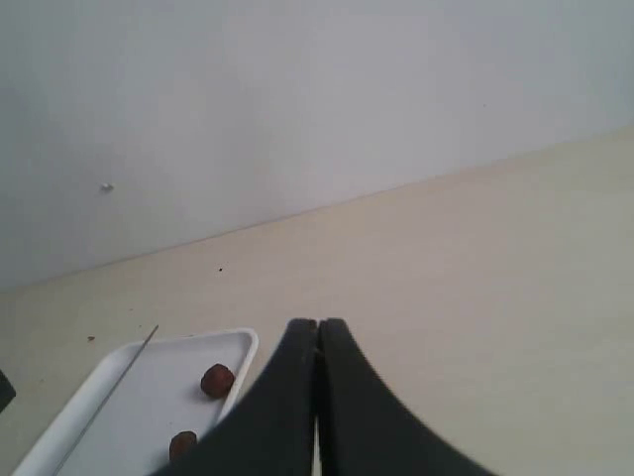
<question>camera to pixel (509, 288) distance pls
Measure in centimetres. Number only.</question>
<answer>43.4</answer>
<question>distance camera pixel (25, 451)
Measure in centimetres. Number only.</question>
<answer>45.1</answer>
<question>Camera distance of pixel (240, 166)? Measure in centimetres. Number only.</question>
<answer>69.7</answer>
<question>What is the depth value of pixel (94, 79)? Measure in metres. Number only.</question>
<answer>0.654</answer>
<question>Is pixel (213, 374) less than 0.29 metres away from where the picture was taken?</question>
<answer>no</answer>
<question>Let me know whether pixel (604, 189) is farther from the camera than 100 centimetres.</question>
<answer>no</answer>
